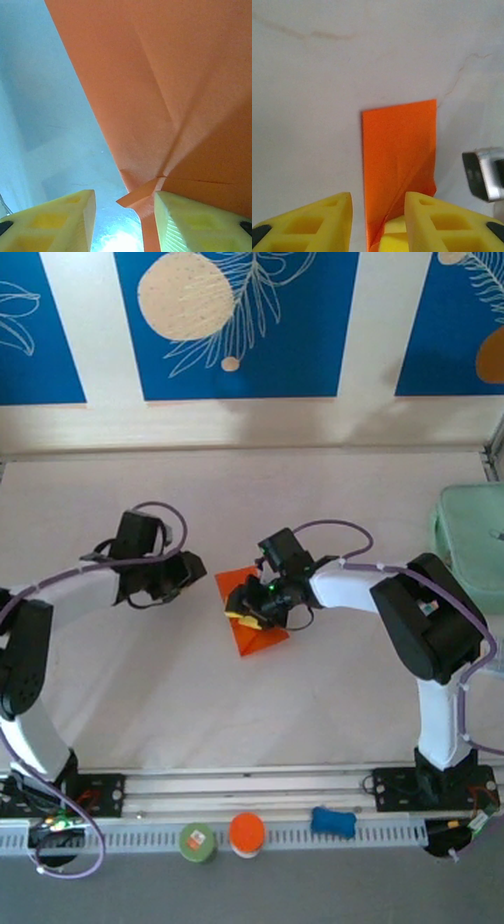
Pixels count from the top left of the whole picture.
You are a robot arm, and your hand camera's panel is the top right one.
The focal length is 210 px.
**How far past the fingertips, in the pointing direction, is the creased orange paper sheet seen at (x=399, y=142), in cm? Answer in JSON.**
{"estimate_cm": 9.0}

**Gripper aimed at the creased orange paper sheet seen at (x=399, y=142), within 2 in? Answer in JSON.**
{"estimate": true}

